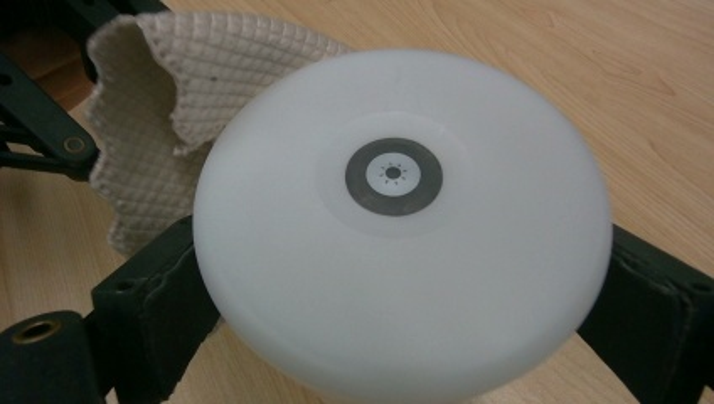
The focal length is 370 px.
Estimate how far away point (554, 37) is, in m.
0.280
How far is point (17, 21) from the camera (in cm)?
12.0
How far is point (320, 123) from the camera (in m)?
0.076
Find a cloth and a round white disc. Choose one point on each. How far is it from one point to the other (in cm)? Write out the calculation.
Cloth: pixel (169, 101), depth ~ 10.6 cm
Round white disc: pixel (404, 244), depth ~ 6.3 cm
Offset in the image plane ~ 7.3 cm
Depth offset = 10.6 - 6.3 = 4.3 cm
Straight-line distance = sqrt(offset in the image plane**2 + depth offset**2) = sqrt(7.3**2 + 4.3**2) = 8.5 cm
